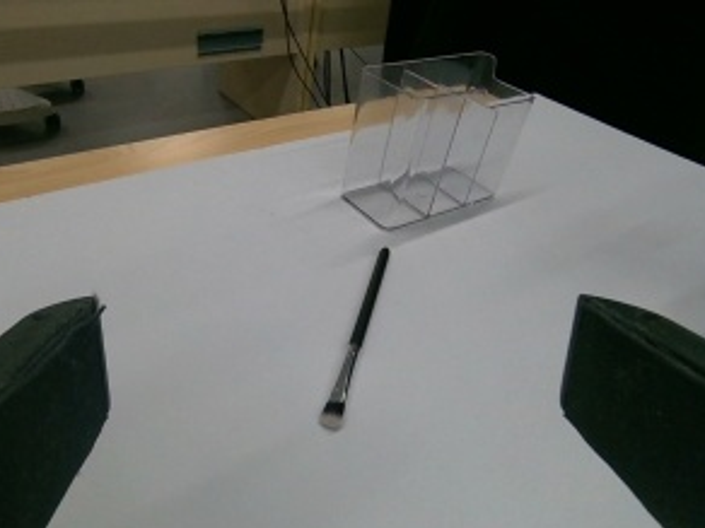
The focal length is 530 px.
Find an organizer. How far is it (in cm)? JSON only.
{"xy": [440, 114], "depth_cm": 33.9}
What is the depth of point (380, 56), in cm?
183.8
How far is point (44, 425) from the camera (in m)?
0.07
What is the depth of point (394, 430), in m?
0.25
